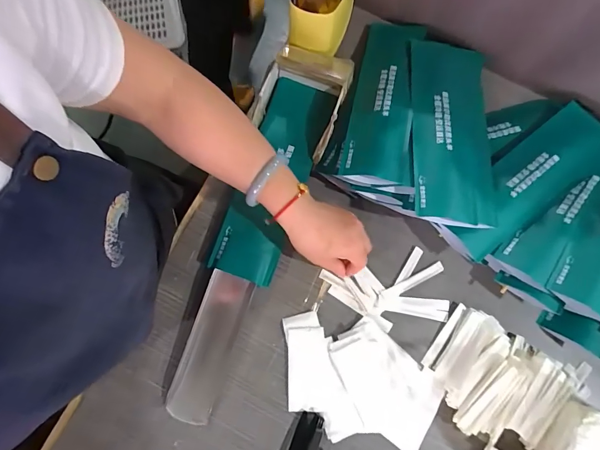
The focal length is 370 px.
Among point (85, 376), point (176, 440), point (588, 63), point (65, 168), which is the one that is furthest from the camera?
point (588, 63)

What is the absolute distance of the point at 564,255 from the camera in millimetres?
443

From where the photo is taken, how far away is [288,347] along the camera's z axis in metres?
0.46

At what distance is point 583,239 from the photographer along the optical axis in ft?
1.48

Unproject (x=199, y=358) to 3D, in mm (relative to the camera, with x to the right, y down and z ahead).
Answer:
(-124, 165, 457)

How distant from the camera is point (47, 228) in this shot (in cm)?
24.0

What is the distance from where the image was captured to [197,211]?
0.49 m

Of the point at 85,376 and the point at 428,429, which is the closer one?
the point at 85,376

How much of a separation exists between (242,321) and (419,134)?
327 mm

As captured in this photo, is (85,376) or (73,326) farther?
(85,376)

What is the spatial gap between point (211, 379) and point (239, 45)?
1.02 metres

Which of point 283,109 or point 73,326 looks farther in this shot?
point 283,109

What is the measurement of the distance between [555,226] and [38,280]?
0.54m

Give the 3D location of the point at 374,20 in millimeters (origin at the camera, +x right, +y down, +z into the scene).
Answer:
(116, -319, 575)

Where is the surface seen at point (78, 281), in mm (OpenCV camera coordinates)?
(-162, 42, 270)

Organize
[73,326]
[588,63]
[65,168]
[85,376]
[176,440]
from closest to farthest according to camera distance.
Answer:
[65,168]
[73,326]
[85,376]
[176,440]
[588,63]

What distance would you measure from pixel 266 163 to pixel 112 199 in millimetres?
160

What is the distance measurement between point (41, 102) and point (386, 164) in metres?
0.33

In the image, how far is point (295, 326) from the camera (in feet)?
1.51

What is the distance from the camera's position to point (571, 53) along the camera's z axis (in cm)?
48.2

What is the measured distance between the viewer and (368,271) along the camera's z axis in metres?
0.48

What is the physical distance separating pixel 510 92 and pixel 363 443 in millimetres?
591

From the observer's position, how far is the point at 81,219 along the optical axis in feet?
0.86
